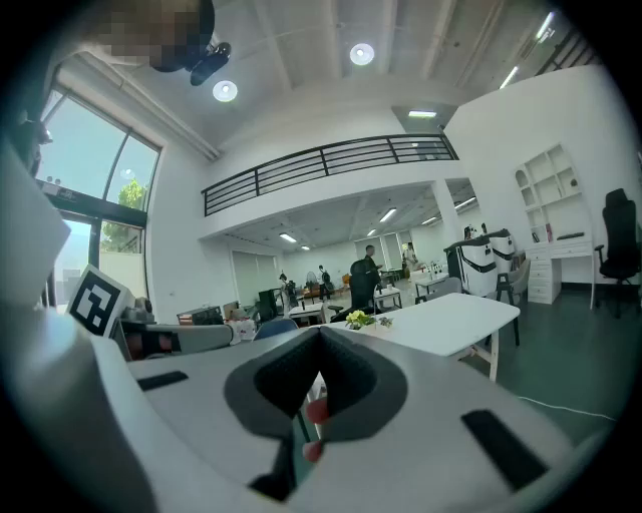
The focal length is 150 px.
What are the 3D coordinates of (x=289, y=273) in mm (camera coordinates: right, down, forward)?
(-1248, 729, 5796)

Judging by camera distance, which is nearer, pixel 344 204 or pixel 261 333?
pixel 261 333

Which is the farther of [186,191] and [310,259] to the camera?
[310,259]

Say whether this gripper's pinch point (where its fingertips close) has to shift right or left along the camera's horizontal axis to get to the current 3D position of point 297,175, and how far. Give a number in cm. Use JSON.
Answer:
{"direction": "left", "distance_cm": 48.0}

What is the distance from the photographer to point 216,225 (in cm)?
284.2

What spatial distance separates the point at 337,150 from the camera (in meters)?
2.802

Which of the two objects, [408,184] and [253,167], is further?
[253,167]

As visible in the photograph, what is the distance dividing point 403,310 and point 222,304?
3974 millimetres

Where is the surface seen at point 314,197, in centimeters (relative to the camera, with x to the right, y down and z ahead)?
(-12.4, -101.5, 261.4)

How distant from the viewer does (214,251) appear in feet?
11.071

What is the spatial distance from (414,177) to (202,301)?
197.45 inches

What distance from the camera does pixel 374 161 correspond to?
272.9 centimetres

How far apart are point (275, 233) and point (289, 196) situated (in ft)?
7.323

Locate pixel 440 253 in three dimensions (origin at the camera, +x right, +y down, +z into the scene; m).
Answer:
(4.569, -0.015, 4.918)

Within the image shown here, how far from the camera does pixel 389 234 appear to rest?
5.477 m

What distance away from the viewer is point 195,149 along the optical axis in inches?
107.90

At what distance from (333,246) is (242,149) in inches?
166.88

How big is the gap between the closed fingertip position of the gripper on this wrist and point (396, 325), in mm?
864

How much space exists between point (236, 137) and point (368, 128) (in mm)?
3309

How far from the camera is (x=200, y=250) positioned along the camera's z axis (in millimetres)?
2932

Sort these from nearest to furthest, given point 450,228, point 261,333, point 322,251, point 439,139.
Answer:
point 261,333 < point 450,228 < point 439,139 < point 322,251

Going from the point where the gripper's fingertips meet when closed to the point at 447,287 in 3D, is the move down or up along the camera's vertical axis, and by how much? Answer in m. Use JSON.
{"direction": "down", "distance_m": 0.260}

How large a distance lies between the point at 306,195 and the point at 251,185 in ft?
4.562

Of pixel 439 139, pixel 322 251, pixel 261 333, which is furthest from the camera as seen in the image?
pixel 322 251

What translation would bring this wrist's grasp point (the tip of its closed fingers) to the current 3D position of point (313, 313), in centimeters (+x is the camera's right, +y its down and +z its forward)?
(-12.7, 93.8, 234.3)

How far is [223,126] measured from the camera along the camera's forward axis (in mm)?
2731

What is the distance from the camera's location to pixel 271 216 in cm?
282.5
